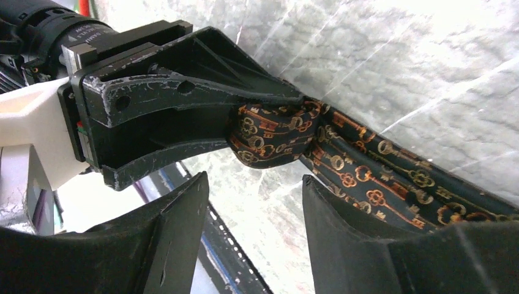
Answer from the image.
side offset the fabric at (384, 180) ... 76 millimetres right
